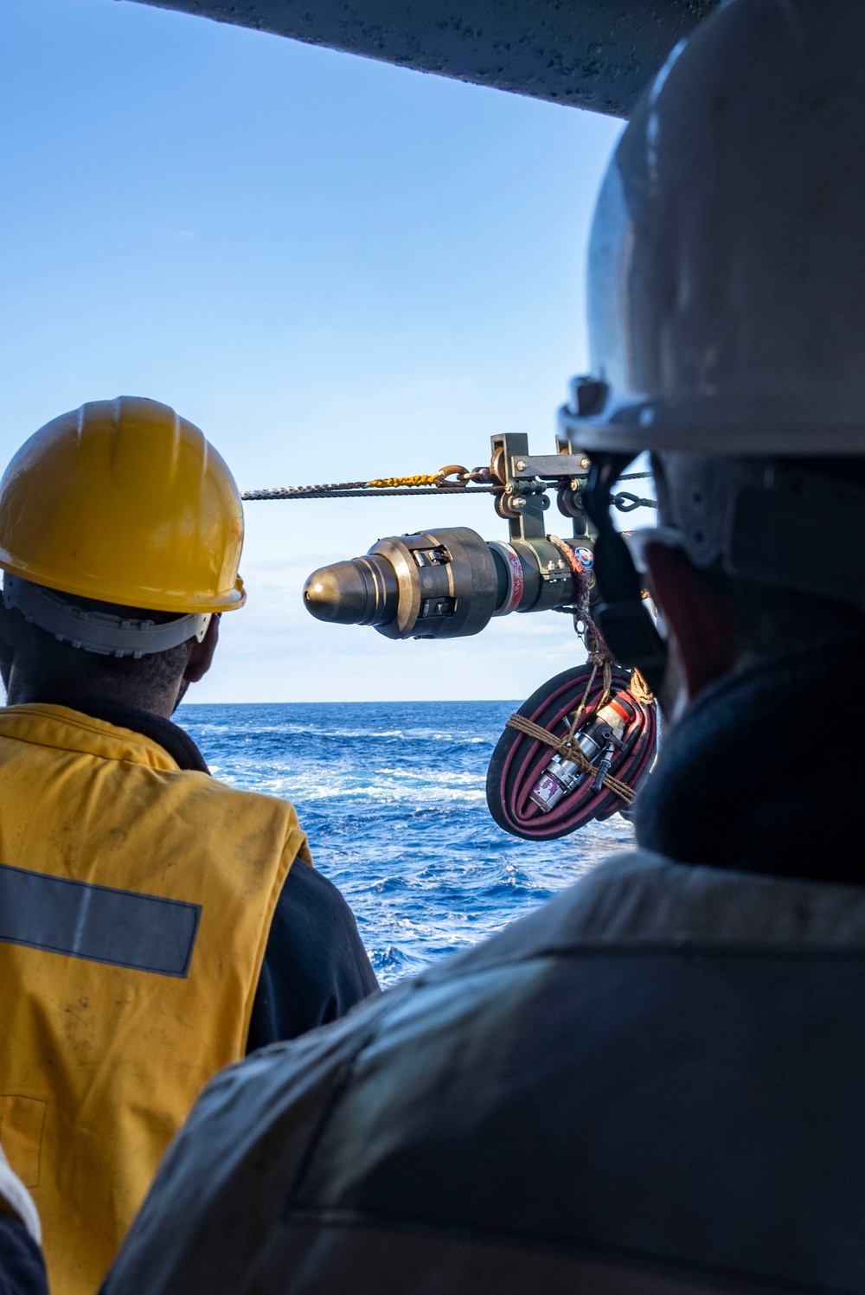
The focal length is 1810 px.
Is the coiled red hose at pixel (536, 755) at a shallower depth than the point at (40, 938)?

no

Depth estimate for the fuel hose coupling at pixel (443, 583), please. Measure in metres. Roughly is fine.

I'd say 4.41 metres.

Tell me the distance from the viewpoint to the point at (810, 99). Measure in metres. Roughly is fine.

About 1.91 metres.

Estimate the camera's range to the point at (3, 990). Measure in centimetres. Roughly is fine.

Roughly 218 centimetres.

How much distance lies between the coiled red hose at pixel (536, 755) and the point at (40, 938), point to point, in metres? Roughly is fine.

Just about 2.52 metres.

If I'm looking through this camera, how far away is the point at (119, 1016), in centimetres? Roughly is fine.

Approximately 218 centimetres.

